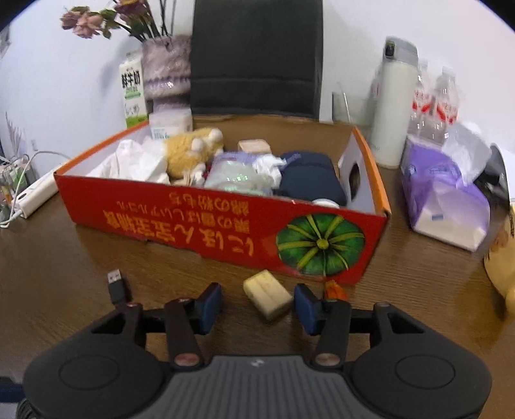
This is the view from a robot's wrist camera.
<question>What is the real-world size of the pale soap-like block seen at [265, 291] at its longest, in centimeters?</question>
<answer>3.3</answer>
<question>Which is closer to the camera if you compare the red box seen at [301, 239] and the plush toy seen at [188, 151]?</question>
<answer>red box</answer>
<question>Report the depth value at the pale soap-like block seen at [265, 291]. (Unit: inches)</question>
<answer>6.2</answer>
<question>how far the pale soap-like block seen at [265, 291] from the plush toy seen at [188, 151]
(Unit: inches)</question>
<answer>8.1</answer>
